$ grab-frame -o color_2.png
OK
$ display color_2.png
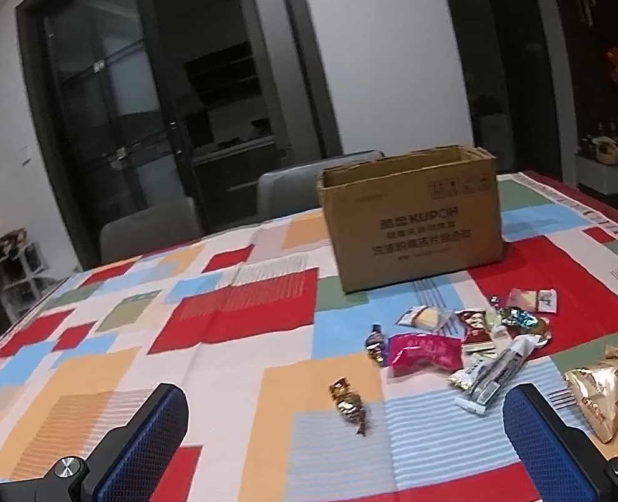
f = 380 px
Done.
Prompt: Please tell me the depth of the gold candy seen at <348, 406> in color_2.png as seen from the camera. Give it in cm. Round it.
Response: 32

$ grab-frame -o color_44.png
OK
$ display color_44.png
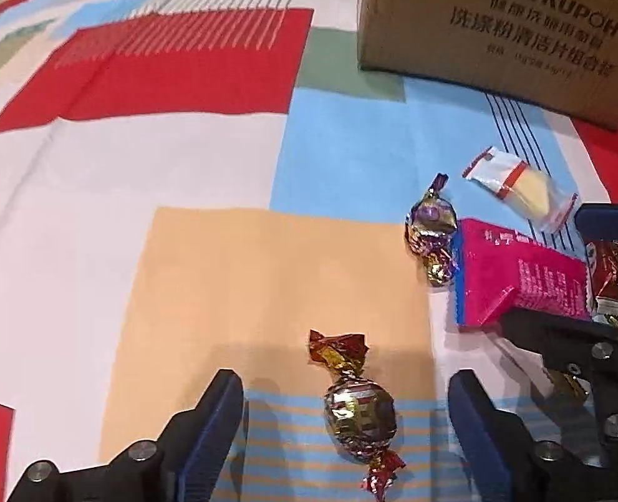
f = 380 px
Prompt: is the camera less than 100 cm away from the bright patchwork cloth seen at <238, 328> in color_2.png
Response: yes

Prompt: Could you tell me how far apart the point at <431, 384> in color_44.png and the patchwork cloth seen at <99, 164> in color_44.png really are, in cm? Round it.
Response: 20

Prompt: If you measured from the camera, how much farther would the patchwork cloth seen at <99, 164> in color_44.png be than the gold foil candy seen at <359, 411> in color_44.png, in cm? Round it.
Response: 8

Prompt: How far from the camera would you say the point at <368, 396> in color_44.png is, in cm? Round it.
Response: 12

